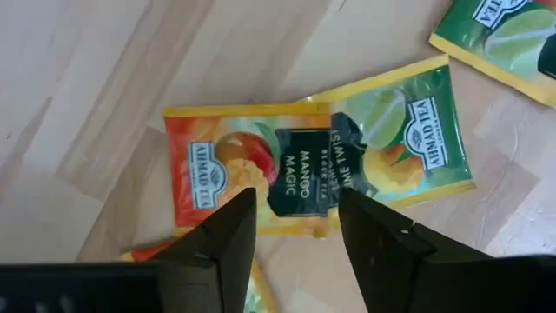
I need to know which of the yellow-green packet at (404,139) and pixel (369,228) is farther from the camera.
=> yellow-green packet at (404,139)
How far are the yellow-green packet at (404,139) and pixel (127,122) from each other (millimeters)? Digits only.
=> 129
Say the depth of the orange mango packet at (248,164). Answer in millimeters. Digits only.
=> 130
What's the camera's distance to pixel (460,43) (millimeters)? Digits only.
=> 124
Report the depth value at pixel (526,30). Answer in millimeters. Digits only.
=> 122
